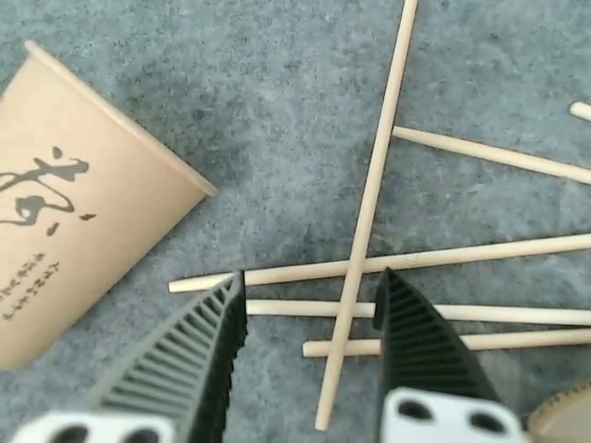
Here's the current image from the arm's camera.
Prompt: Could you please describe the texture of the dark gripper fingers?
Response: Ridged, with parallel ribs

Prompt: What's the range from the camera to pixel (548,311) (cm)?
Response: 16.5 centimeters.

Prompt: What is the depth value of pixel (404,16) (cm)?
Response: 19.3 centimeters.

Prompt: Depth reading at pixel (272,163) (cm)?
Response: 18.1 centimeters.

Prompt: Camera-wise, pixel (483,385) or the spot @ (75,212), which is closer?
Response: Pixel (483,385).

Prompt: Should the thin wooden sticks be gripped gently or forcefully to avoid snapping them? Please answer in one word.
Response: Gently

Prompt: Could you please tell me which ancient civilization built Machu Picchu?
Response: Machu Picchu was built by the Inca civilization.

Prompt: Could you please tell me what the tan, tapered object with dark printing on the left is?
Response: A paper cup

